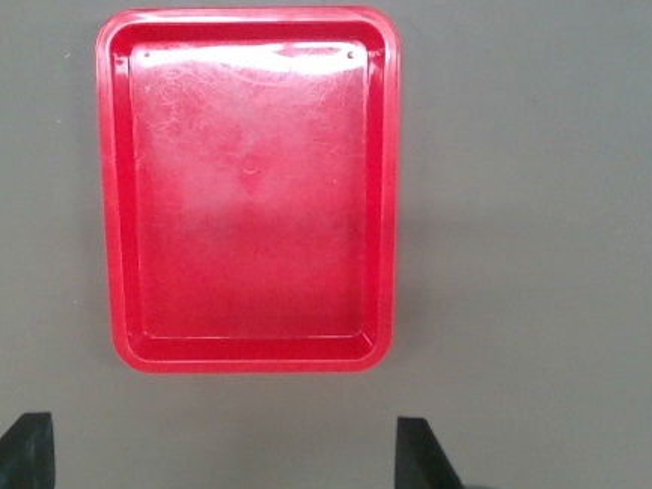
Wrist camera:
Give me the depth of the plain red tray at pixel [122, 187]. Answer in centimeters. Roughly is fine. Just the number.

51

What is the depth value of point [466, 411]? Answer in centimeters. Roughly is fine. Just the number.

61

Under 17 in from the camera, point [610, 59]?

no

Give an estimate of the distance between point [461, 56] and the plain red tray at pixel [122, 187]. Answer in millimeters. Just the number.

330

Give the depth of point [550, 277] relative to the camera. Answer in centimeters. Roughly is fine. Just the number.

59

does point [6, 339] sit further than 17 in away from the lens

yes

